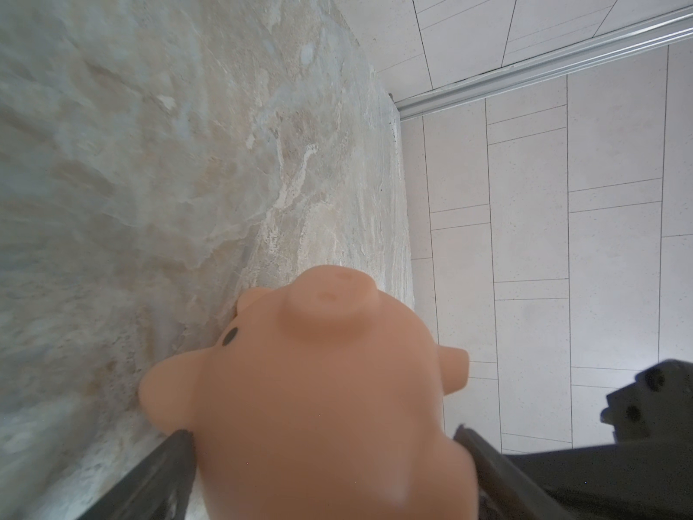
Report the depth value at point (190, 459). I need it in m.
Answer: 0.084 metres.
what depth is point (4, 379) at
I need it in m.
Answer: 0.065 metres.
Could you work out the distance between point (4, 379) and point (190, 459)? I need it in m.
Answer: 0.052 metres.
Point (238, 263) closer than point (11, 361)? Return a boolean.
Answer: False
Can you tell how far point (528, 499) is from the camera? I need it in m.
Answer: 0.063 metres.
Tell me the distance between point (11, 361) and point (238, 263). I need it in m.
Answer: 0.089 metres.
